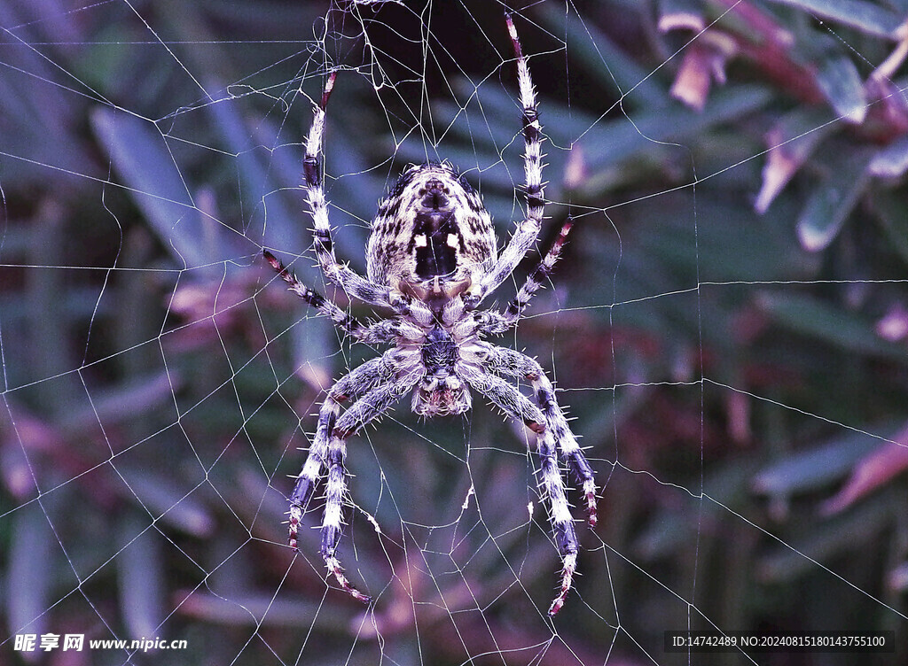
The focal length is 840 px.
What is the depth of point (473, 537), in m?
0.06
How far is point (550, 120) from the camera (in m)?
0.06
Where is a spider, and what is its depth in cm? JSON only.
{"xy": [436, 328], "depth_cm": 5.7}
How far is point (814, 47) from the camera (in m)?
0.05
